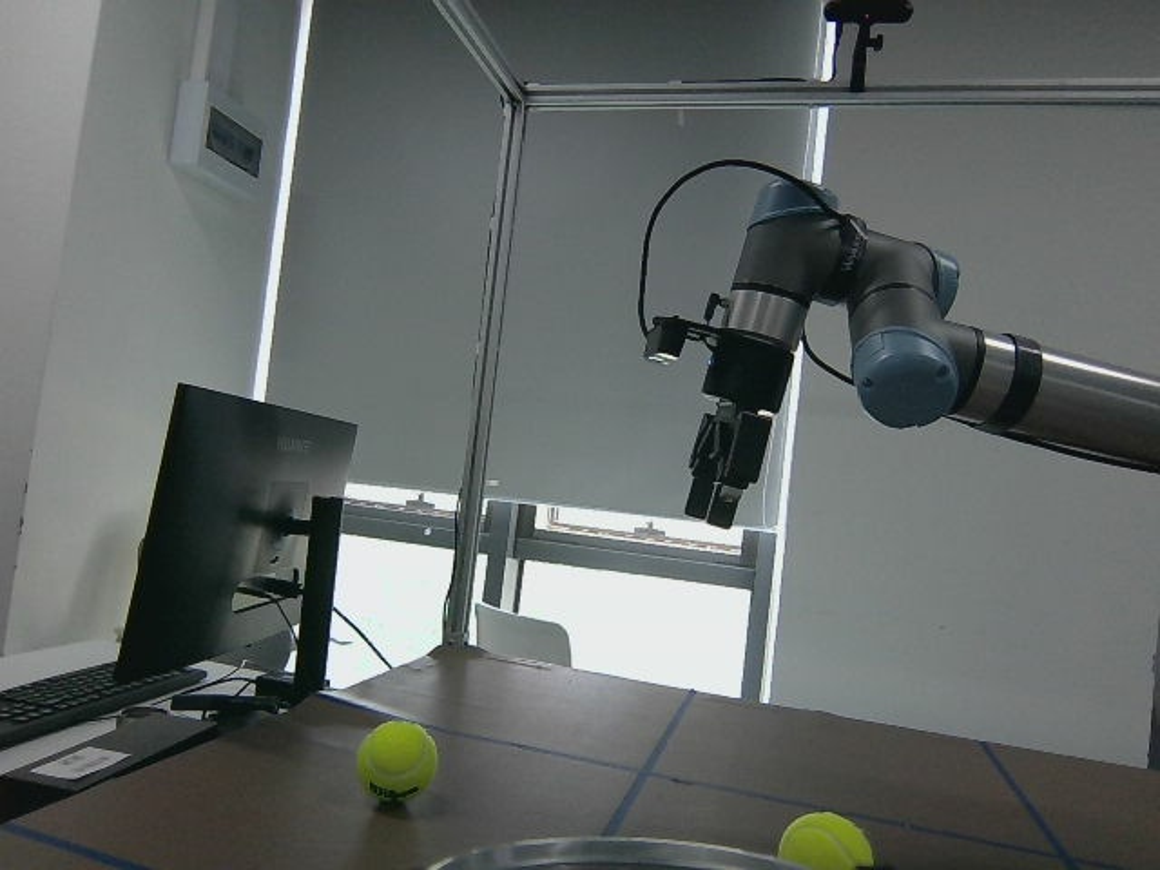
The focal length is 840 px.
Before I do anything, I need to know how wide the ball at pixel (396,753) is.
6.7 cm.
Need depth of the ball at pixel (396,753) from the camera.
71.1 cm.
